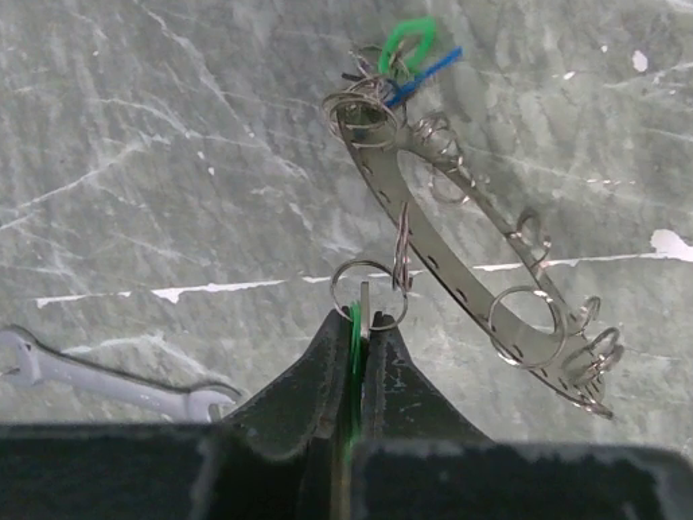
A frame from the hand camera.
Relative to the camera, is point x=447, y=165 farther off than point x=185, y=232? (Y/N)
N
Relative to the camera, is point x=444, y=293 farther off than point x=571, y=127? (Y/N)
Y
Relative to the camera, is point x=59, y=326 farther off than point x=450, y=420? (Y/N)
Y
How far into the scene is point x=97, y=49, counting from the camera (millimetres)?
345 millimeters
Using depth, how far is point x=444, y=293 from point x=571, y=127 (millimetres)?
103 millimeters
